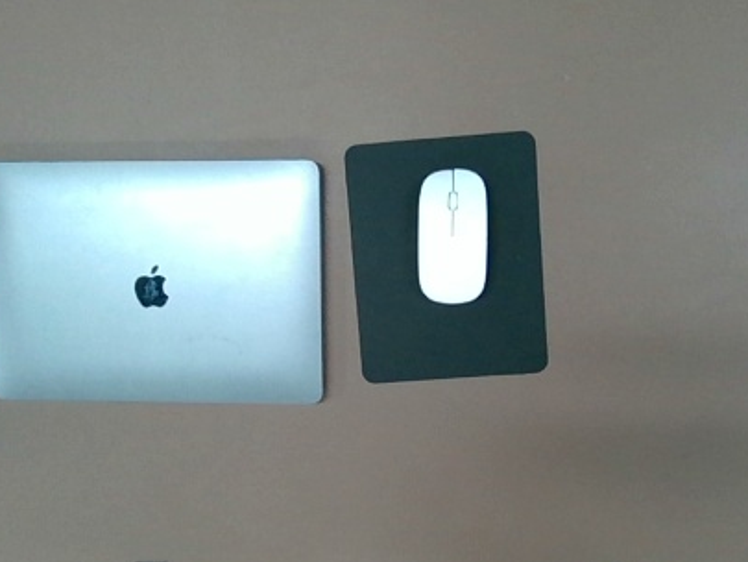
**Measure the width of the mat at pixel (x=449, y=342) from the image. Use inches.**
Approx. 6.4 in.

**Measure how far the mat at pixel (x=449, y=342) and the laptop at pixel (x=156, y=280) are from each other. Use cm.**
Approx. 26.5 cm.

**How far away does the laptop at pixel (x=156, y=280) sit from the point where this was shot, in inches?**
Approx. 24.8 in.

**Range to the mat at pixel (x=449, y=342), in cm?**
Approx. 63.4 cm.

